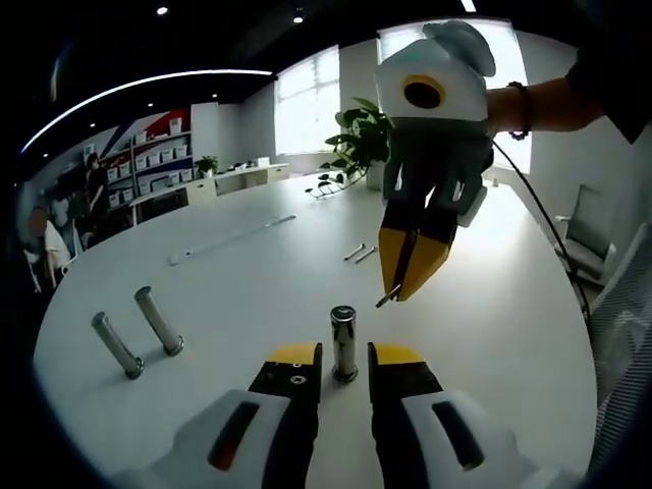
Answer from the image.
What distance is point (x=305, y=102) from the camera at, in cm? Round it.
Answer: Roughly 308 cm.
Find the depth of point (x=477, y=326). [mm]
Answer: The depth is 166 mm.
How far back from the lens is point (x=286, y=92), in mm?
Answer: Roughly 3272 mm from the viewpoint.
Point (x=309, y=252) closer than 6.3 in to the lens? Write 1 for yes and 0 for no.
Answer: 0
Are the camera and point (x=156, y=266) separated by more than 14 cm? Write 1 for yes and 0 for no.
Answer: 1
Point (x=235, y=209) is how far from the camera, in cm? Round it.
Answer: 59 cm from the camera.
